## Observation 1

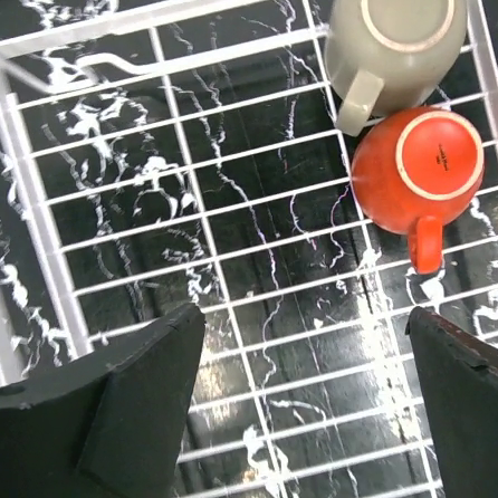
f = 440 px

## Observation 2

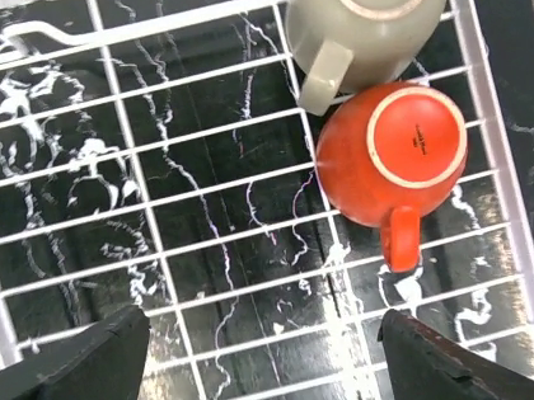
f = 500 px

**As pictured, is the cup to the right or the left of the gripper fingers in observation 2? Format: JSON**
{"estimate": "right"}

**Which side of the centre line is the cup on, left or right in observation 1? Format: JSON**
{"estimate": "right"}

